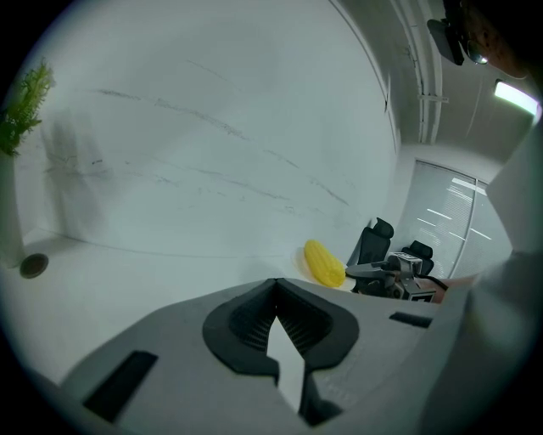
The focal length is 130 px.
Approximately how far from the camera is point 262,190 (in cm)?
35.1

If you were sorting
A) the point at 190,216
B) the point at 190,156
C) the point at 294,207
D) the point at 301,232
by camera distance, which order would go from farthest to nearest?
the point at 301,232 → the point at 294,207 → the point at 190,216 → the point at 190,156

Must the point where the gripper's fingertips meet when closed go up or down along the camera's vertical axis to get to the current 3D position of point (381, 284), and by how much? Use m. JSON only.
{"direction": "down", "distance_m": 0.092}

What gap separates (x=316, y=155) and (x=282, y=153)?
156 millimetres

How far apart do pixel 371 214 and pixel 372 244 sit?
34.3cm

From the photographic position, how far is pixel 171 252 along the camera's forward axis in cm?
26.6

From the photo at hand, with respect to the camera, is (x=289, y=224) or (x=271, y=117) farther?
(x=289, y=224)

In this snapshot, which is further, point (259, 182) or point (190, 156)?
point (259, 182)

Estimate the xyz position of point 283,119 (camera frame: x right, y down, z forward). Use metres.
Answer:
(0.030, -0.271, 0.304)

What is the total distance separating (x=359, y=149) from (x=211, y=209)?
790 mm

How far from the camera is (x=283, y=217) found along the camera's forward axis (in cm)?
43.4

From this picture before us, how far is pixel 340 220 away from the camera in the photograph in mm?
721

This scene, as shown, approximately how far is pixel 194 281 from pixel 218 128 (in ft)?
1.327

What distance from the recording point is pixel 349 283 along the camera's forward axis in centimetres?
22.5

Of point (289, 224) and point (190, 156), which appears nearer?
point (190, 156)

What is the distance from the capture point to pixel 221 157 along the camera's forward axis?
0.853 feet

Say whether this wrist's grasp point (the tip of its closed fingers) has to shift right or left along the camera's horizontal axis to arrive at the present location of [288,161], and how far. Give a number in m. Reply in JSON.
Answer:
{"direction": "right", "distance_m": 0.040}

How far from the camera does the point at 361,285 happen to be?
0.740ft

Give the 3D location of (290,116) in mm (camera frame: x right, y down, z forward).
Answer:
(51, -288, 311)

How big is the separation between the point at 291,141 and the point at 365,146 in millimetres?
623

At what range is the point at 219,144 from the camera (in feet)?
0.810

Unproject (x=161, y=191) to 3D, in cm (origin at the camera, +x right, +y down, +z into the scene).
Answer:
(-23.1, -5.3, 21.4)

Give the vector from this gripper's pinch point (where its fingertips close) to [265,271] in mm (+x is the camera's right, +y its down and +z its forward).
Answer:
(-39, 160, 371)

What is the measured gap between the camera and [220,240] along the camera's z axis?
332mm

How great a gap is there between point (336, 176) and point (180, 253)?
0.647 metres

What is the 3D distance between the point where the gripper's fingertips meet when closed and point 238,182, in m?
0.257

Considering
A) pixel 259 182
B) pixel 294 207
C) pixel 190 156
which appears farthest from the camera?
pixel 294 207
